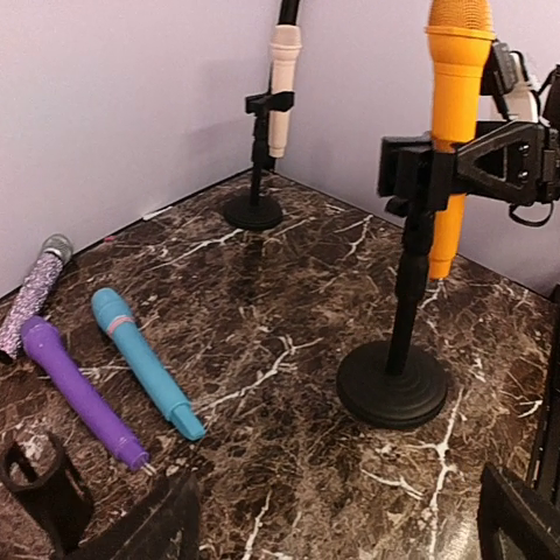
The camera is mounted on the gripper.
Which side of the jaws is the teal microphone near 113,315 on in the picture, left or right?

left

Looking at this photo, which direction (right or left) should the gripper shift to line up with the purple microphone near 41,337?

left

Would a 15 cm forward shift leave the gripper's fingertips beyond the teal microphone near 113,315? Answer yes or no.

no

